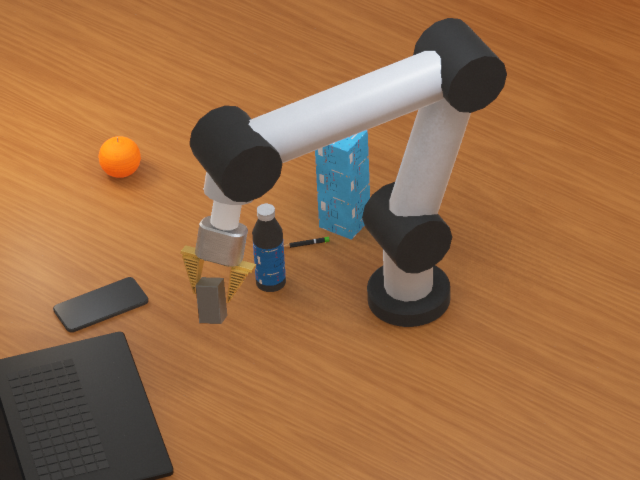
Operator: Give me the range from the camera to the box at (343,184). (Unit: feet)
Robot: Roughly 15.6 ft.
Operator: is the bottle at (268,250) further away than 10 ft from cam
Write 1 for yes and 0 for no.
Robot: 1
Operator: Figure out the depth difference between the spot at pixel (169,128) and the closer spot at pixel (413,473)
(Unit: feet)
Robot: Roughly 2.2 ft.
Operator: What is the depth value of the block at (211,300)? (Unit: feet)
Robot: Roughly 14.6 ft.
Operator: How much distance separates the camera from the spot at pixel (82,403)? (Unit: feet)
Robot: Roughly 14.8 ft.
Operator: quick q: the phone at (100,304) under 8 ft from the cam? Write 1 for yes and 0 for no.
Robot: 0
